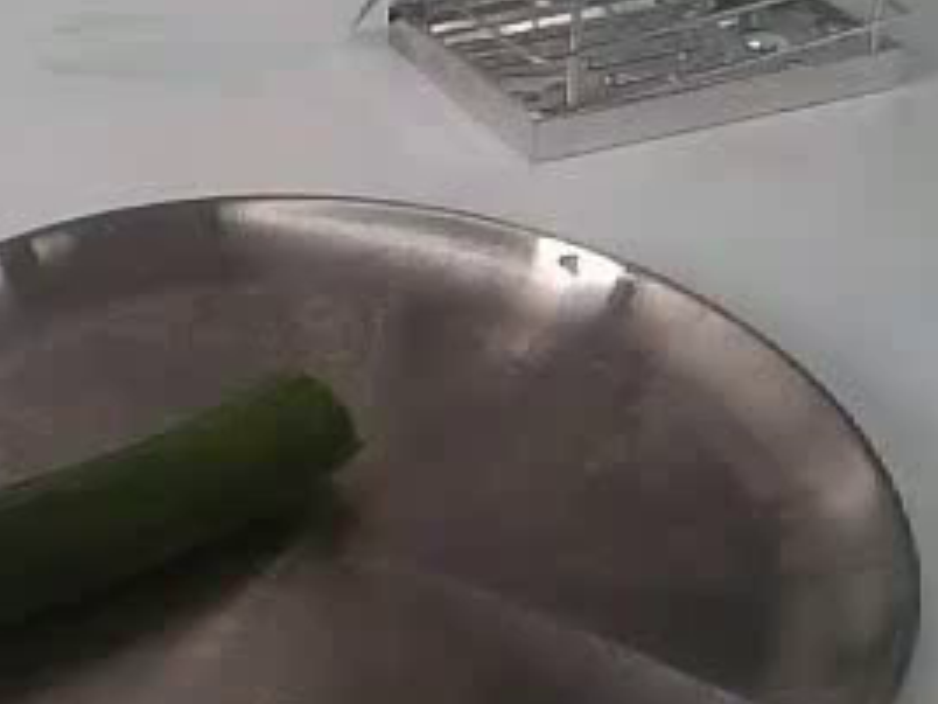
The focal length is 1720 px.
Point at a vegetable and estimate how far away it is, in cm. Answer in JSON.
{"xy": [106, 516], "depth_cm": 36.1}
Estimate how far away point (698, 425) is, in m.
0.428
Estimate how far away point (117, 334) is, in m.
0.455
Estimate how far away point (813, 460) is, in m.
0.409
